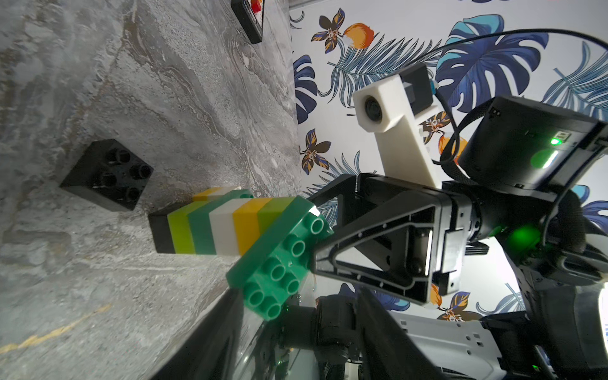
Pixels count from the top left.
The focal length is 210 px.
the loose black lego brick at (107,174) camera range	4.9 inches
measured depth of pixel (236,127)	11.8 inches
pixel (240,104) camera range	12.4 inches
depth order the long dark green brick at (280,260) vs pixel (346,51) - farther	pixel (346,51)
range the loose black lego brick at (107,174) to the long dark green brick at (280,260)	4.4 inches
depth reading for pixel (317,177)	26.7 inches
